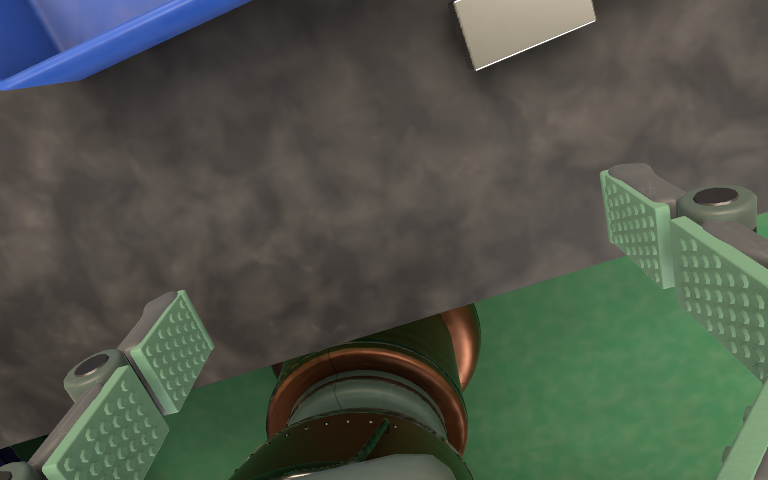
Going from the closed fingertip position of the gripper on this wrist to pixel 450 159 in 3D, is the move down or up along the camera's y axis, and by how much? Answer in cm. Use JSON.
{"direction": "up", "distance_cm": 7.4}

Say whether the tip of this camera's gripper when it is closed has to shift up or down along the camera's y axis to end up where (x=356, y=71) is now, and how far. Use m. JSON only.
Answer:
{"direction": "up", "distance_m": 0.139}

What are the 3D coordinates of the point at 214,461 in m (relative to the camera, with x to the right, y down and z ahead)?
(-0.521, 0.681, 1.600)

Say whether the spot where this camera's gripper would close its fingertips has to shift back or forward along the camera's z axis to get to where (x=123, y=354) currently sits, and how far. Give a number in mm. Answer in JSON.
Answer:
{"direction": "back", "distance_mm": 25}

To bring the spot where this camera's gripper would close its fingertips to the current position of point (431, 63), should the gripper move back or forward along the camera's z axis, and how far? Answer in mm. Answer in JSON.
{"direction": "forward", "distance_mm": 229}

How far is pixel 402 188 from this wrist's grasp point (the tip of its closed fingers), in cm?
27.1

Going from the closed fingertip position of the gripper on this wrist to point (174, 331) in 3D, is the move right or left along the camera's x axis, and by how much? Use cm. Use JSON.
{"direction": "left", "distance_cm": 6.8}

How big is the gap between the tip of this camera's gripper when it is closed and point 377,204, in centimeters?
27.4

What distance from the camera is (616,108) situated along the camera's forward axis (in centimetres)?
41.1

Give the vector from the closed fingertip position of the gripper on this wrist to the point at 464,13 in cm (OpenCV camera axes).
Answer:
(5.2, -16.4, 18.6)

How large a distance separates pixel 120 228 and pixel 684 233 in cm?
45.1

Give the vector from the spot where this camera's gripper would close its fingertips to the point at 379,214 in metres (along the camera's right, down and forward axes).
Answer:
(-0.007, -0.030, 0.274)

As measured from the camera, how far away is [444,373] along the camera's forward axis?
93.9cm

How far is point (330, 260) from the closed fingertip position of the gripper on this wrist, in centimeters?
29.5

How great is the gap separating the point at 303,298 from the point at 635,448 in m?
1.473

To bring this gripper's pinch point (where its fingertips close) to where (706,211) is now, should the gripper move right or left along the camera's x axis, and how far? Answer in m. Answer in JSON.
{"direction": "right", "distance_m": 0.071}

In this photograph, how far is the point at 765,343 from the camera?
0.098 m

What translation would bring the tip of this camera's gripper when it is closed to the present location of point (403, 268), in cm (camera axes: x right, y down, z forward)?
(1.4, 1.7, 29.3)

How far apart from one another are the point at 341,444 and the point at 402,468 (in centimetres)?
64.5

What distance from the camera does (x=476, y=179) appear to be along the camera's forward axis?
0.434m
